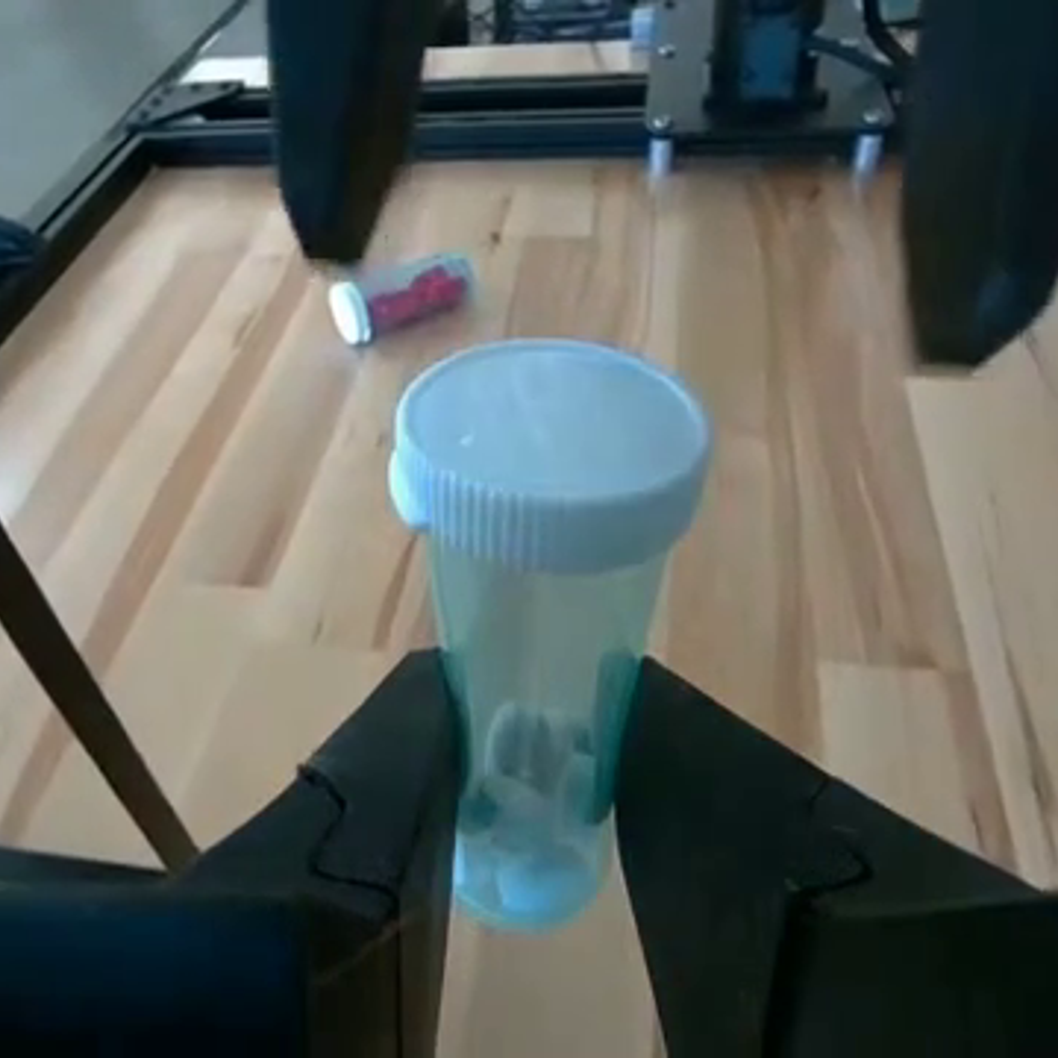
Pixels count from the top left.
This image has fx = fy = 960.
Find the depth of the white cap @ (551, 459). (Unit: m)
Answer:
0.071 metres
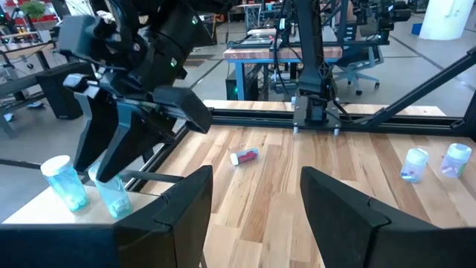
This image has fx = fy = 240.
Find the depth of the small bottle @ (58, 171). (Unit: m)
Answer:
0.250 metres
